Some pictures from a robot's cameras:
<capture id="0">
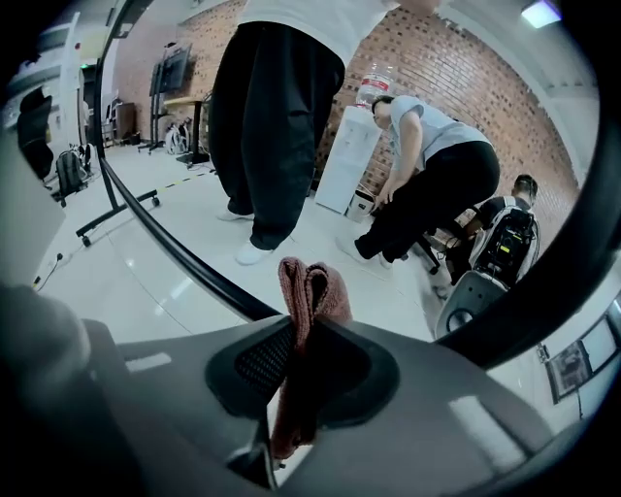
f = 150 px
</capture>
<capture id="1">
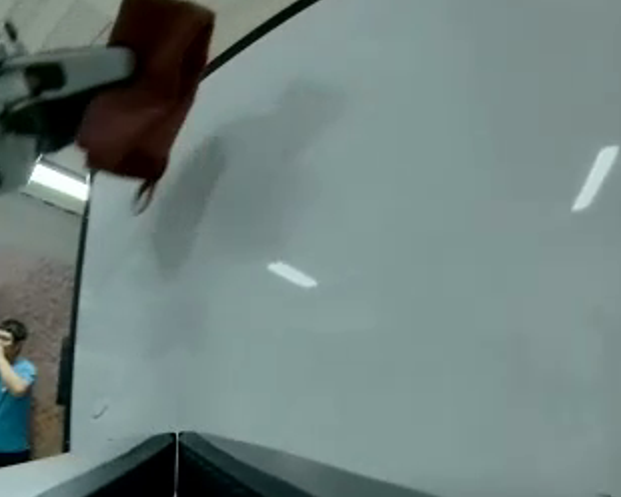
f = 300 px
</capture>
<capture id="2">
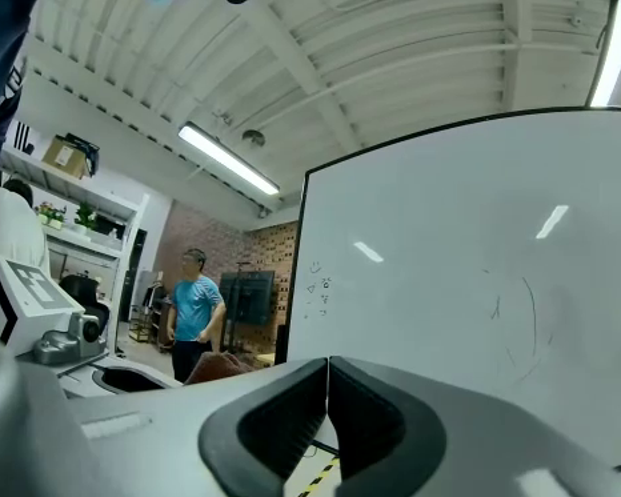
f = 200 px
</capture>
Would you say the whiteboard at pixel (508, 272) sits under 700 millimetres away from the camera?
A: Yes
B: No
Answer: A
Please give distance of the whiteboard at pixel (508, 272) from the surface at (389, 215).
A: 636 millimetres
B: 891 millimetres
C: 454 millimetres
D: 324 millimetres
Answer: D
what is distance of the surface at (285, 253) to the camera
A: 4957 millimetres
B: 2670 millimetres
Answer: B
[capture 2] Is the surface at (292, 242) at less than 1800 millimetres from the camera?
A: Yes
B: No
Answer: B
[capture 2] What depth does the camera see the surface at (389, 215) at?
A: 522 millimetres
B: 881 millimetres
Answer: A
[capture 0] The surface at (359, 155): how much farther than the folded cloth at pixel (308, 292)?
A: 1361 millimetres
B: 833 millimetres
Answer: B
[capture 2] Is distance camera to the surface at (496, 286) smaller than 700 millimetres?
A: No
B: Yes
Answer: B
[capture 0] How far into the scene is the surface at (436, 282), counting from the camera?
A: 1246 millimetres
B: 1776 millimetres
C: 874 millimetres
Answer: C
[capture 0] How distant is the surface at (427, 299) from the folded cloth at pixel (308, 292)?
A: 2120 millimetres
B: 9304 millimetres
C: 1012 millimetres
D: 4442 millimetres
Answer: C
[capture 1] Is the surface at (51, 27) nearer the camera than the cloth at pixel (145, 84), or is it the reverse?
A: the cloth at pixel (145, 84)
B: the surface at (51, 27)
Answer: A
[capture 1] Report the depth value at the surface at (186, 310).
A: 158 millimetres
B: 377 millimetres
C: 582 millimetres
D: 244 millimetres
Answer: D
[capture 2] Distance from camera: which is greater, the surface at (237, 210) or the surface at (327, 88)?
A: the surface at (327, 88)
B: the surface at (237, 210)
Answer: B
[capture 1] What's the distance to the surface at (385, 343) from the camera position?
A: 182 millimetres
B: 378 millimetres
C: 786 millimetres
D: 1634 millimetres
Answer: A
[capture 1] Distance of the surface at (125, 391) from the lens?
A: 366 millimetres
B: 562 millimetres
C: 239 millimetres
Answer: C
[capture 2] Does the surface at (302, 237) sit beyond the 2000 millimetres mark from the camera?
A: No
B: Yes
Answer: A
